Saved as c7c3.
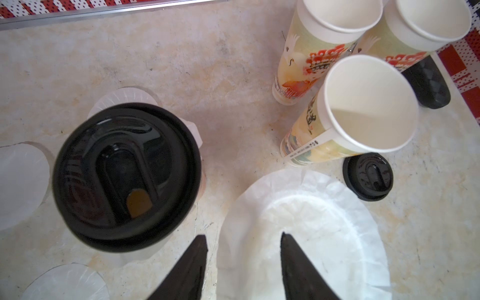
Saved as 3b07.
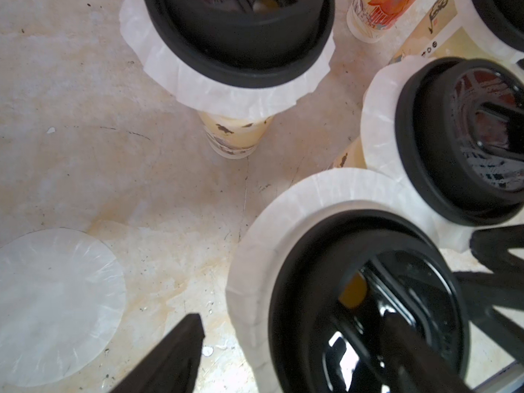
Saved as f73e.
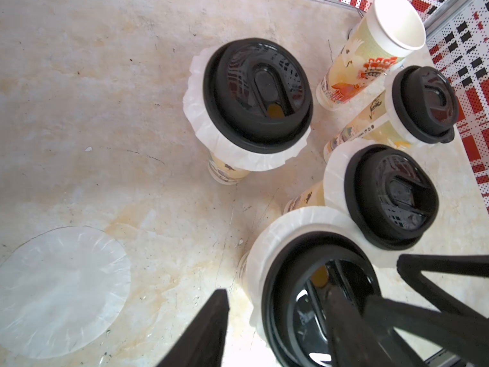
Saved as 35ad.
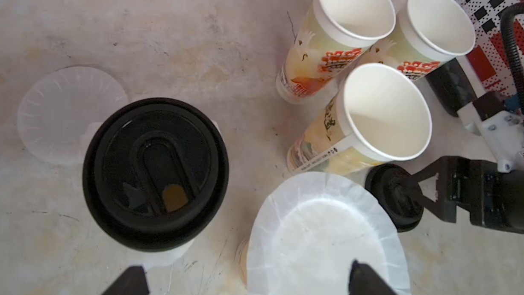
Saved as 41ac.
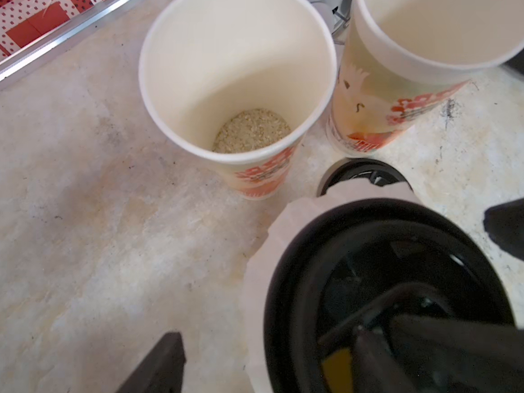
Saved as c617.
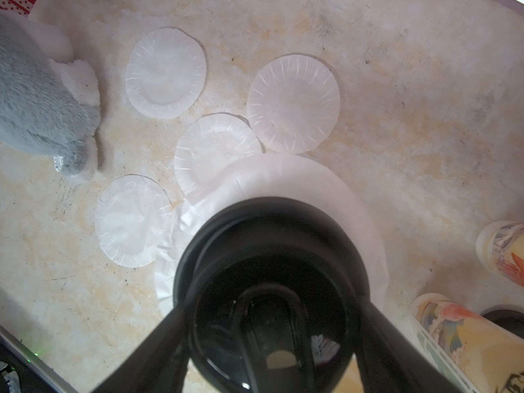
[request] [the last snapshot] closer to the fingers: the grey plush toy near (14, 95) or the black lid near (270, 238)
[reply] The nearer one: the black lid.
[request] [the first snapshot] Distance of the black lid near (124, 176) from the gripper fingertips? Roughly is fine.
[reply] I'd put it at 8 centimeters.
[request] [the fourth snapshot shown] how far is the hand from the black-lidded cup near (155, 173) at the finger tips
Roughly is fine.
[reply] approx 9 centimeters
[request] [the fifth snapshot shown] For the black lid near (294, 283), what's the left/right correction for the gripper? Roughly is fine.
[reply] It comes to 1 centimeter right.
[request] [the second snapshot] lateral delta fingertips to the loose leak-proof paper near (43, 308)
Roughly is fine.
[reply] I'd say 21 centimeters left.
